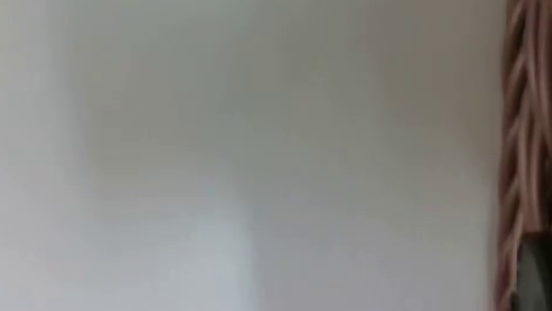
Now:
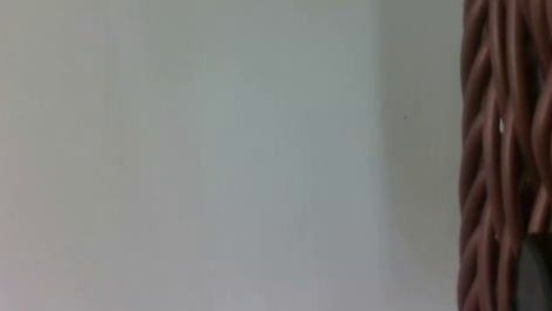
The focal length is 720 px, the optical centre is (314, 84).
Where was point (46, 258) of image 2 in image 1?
out of view
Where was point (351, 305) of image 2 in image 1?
out of view
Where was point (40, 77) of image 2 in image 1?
out of view
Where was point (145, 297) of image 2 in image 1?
out of view
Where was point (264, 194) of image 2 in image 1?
out of view
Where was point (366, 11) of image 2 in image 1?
out of view
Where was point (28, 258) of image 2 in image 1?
out of view
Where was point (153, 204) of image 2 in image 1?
out of view
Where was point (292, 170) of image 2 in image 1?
out of view
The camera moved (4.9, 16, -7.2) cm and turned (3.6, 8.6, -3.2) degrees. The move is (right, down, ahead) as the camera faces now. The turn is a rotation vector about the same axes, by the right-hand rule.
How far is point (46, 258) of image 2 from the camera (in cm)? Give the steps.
Same point in image 1: out of view, so can't triangulate
Depth ≈ 23.4 cm
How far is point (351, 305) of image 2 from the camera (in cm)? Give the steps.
Same point in image 1: out of view, so can't triangulate
Depth ≈ 29.7 cm
